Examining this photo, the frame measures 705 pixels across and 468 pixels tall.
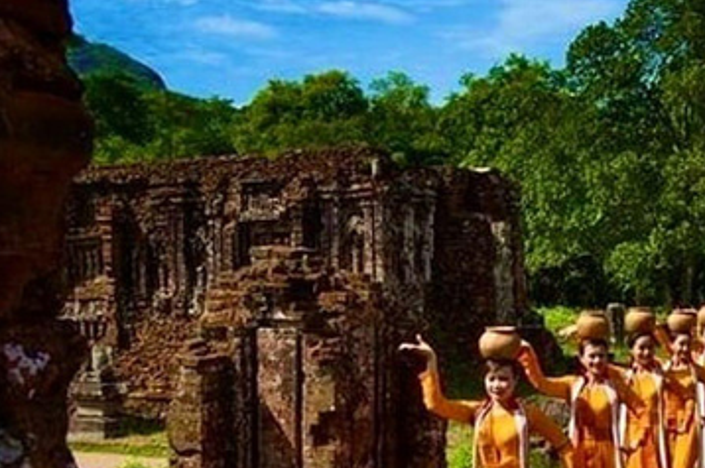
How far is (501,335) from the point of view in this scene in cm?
591

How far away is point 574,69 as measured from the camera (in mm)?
31543

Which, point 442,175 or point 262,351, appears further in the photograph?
point 442,175

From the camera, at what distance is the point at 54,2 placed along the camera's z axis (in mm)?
1965

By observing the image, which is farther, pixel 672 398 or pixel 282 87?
pixel 282 87

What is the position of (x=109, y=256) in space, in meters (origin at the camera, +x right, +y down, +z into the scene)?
(-5.24, 0.53, 24.54)

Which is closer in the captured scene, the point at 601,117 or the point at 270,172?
the point at 270,172

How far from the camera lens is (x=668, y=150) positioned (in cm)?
2956

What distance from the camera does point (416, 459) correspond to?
7.79 m

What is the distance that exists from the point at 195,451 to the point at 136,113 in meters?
40.7

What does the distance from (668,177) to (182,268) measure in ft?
39.9

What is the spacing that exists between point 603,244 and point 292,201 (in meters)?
9.37

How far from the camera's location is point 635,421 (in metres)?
8.30

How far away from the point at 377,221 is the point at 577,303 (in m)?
16.0

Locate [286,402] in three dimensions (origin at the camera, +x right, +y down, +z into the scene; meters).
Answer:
(-0.46, 1.18, 7.64)

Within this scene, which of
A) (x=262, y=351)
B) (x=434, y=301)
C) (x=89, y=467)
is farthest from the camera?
(x=434, y=301)

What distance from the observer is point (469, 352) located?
74.1 ft

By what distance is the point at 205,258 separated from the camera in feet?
78.0

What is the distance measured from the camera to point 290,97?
47.0m

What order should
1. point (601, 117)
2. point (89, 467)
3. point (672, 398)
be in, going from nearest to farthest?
point (672, 398) → point (89, 467) → point (601, 117)

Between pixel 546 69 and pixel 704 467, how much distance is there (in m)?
29.3

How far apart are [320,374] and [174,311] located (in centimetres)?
1706

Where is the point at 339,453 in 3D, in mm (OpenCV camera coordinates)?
(-85, 1494, 7340)
